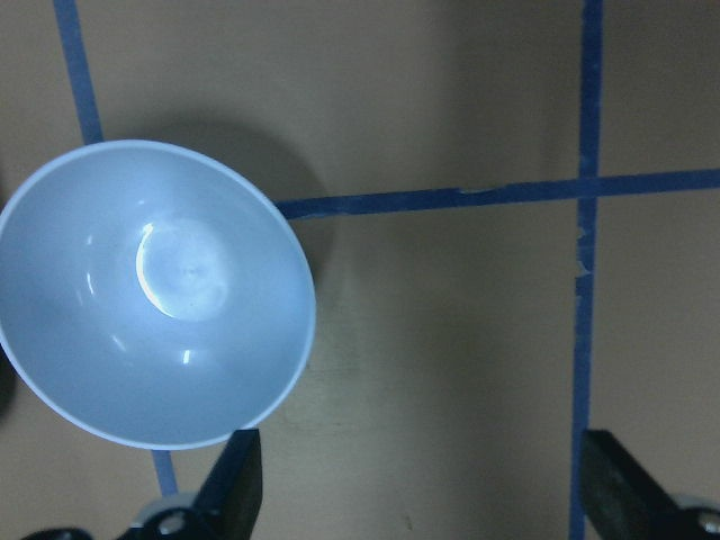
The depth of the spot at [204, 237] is 26.4 cm.
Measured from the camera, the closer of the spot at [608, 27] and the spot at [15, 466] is the spot at [608, 27].
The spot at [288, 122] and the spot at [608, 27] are 15.6 cm apart.
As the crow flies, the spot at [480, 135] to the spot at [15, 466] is 32.1 cm.
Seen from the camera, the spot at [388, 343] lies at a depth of 28.5 cm.
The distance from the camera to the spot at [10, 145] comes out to 25.3 cm.
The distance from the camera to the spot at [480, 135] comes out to 25.4 cm.
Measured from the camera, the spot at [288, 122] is 25.2 cm away.
